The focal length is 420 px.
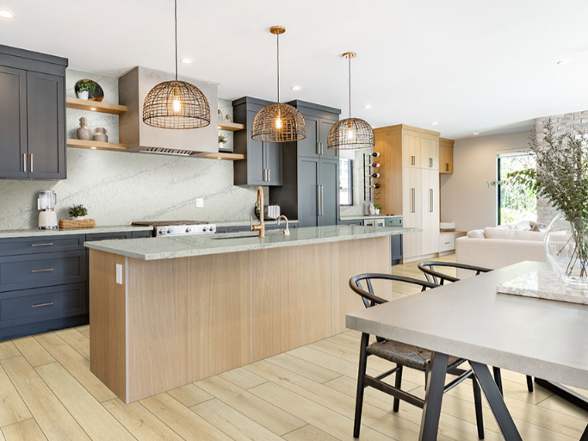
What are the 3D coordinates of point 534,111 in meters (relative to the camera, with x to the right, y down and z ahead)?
(3.80, -1.75, 7.14)

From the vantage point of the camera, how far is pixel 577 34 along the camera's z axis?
386 centimetres

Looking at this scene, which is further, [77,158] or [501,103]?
[501,103]

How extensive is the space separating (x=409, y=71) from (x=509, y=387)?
328 cm

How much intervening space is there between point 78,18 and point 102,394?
272 cm

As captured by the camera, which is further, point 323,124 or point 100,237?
point 323,124

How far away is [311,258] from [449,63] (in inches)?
103

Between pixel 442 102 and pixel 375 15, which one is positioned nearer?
pixel 375 15

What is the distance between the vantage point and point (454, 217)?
984cm

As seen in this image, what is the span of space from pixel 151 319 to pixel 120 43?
2.55 meters

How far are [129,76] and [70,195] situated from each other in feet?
4.75

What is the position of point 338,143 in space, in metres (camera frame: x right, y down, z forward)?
(0.41, -0.73, 4.06)

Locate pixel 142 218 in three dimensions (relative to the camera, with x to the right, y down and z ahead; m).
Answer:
(-1.82, -0.03, 4.90)

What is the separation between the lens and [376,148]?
841 cm

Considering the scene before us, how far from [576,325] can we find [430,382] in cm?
45

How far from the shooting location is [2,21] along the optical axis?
9.99ft

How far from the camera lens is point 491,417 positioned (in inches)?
93.9

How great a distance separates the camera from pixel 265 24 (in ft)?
11.0

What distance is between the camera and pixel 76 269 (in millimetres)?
3795

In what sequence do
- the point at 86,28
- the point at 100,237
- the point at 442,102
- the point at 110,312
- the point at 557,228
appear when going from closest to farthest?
the point at 557,228, the point at 110,312, the point at 86,28, the point at 100,237, the point at 442,102

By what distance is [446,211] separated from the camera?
32.8 ft

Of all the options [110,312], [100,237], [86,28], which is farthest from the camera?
[100,237]

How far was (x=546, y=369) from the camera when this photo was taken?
3.33 feet
